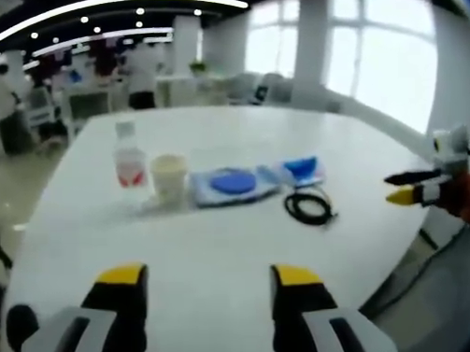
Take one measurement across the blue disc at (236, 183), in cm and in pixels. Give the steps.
Actual size ≈ 10.5 cm
Edge pixels: (210, 183), (256, 183)
Size in the image = 256 - 210 = 46 px
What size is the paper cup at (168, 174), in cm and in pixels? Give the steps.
Actual size ≈ 9.5 cm
Edge pixels: (168, 155), (168, 204)
Size in the image = 204 - 155 = 49 px
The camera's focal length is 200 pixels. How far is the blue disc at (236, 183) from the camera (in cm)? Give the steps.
Depth = focal length * actual size / size in the image = 200 * 10.5 / 46 = 45.7 cm
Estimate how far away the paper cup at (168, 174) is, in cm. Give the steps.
Depth = focal length * actual size / size in the image = 200 * 9.5 / 49 = 38.8 cm
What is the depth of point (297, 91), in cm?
141.7
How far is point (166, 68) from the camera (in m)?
4.965
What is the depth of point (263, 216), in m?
0.375
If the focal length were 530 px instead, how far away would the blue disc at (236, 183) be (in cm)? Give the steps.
Depth = focal length * actual size / size in the image = 530 * 10.5 / 46 = 121.0 cm
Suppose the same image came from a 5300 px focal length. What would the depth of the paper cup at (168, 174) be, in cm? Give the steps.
Depth = focal length * actual size / size in the image = 5300 * 9.5 / 49 = 1027.6 cm
